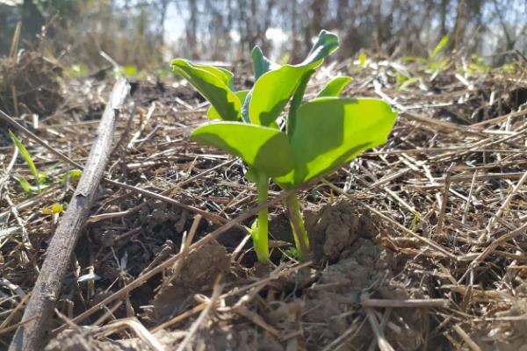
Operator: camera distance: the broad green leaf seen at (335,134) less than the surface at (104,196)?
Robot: Yes.
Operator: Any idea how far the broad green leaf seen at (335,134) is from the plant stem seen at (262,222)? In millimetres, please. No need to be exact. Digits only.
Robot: 54
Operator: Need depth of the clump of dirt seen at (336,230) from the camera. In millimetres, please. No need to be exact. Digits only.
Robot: 349
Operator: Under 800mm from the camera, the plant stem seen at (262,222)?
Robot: Yes.
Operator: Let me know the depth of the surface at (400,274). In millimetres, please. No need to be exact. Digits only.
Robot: 335
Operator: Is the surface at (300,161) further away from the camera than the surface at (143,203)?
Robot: No.
